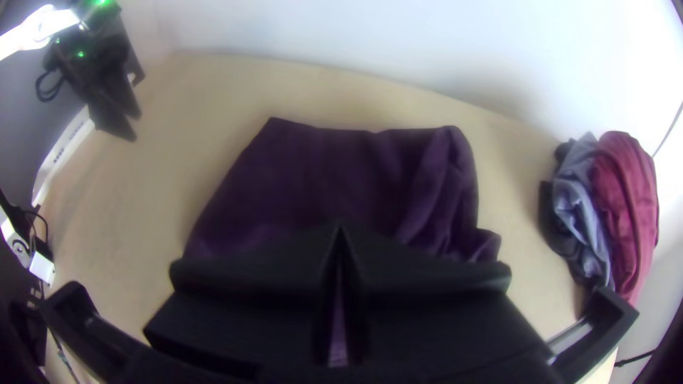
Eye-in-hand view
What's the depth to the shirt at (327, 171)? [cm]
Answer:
23.6 cm, roughly.
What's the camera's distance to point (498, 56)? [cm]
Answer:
38.5 cm from the camera.
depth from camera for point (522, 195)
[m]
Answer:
Roughly 0.257 m from the viewpoint.
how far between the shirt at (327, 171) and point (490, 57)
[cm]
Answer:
I'd say 41.9 cm.
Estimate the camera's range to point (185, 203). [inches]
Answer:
Roughly 10.6 in.
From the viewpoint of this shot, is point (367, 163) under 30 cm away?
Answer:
yes
